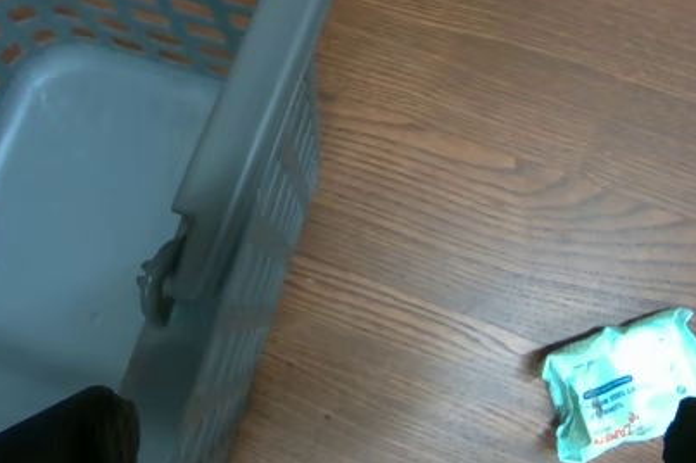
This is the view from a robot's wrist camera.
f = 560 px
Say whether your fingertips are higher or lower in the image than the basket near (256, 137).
lower
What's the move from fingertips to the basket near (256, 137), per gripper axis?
3.9 cm to the left, then 2.4 cm up, then 8.5 cm forward
